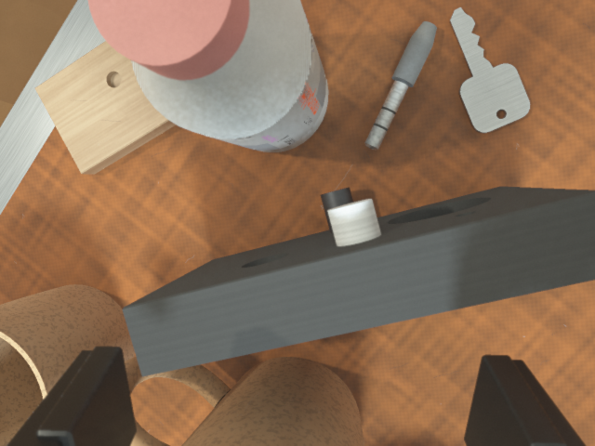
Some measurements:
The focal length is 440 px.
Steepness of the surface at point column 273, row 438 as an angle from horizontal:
86°
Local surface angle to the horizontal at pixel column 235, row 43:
87°
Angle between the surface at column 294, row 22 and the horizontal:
62°
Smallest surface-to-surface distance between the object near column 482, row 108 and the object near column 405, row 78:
6 mm
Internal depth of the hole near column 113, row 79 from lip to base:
3 mm
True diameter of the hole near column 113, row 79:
7 mm
